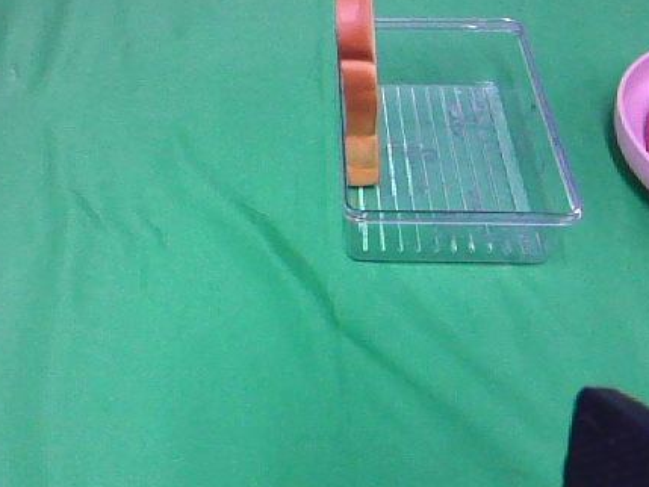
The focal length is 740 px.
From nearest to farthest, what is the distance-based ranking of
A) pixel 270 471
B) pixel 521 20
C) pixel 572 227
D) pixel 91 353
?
pixel 270 471 → pixel 91 353 → pixel 572 227 → pixel 521 20

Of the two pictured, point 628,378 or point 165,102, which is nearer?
point 628,378

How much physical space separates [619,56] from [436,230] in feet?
0.879

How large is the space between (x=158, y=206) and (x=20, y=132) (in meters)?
0.126

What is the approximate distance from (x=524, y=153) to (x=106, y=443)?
33.1 cm

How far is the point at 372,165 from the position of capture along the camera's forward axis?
0.488 metres

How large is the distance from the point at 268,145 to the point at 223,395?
0.196 m

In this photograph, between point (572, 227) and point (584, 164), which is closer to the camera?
point (572, 227)

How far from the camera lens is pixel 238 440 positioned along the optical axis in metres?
0.378

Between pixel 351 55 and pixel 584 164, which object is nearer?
pixel 351 55

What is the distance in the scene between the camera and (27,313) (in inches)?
16.48

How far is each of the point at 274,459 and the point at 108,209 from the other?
0.200m

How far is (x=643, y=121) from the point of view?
0.540 meters

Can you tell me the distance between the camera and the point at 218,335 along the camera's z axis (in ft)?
1.371

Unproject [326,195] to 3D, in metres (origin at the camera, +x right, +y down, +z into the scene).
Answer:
(0.001, -0.031, 0.493)

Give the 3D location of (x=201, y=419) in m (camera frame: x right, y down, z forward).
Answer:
(-0.064, 0.092, 0.384)

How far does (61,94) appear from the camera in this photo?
0.545 meters

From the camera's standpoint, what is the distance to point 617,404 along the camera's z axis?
4.45 inches

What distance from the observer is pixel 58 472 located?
0.361 meters

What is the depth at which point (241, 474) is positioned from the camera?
1.204ft

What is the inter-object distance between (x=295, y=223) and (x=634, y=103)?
0.852ft

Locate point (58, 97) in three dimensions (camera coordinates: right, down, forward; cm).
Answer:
(-19.7, -10.8, 54.2)

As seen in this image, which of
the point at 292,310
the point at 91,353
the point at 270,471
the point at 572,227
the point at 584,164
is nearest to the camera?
the point at 270,471
